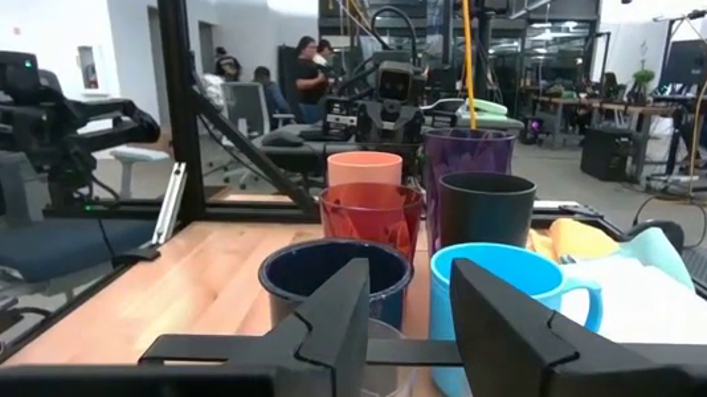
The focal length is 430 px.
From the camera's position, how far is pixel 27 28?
433.2 cm

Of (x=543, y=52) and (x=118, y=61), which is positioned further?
(x=543, y=52)

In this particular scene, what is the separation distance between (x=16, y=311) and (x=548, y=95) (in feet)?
20.794

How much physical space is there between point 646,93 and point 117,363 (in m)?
5.872

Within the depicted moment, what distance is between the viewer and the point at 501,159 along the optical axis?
404 millimetres

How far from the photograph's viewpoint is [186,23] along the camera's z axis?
0.693 m

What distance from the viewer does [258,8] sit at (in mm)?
5422

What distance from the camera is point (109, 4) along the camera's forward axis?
4.407m

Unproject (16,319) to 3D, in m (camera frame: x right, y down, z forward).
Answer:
(-0.335, 0.121, 0.438)

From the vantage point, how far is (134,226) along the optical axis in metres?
0.879

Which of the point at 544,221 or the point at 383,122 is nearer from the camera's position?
the point at 383,122

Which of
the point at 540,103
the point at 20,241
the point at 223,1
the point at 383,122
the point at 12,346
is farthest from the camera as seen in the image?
the point at 540,103

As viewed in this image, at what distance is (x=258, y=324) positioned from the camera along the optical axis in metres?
0.460

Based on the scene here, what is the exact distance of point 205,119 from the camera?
0.751 m

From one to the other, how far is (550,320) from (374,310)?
18.2cm

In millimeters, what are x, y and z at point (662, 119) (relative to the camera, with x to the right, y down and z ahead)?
(3531, -900, 4672)

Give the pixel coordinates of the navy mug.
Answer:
(317, 281)

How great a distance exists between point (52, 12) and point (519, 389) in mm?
5525
